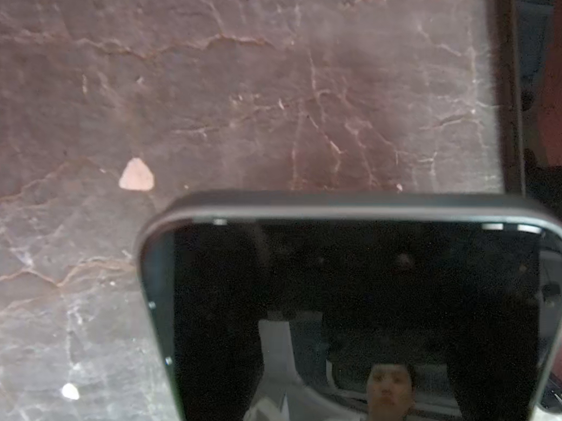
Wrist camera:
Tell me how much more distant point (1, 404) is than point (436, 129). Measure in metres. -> Something like 0.020 metres.
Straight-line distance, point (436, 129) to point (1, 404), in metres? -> My estimate is 0.146 metres.
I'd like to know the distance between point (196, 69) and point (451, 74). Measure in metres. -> approx 0.070 metres
